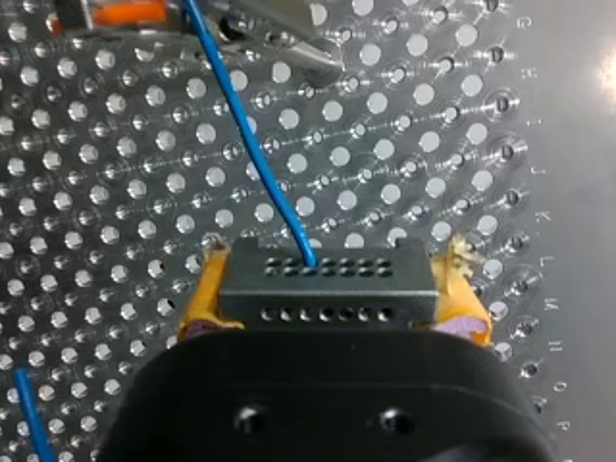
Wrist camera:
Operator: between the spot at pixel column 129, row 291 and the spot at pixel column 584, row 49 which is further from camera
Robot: The spot at pixel column 129, row 291.
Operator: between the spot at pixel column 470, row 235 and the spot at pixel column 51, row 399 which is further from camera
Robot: The spot at pixel column 51, row 399.
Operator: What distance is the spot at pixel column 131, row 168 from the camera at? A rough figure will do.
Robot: 28 centimetres.
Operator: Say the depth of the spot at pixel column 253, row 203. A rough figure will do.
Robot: 27 centimetres.
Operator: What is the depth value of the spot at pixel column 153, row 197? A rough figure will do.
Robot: 28 centimetres.
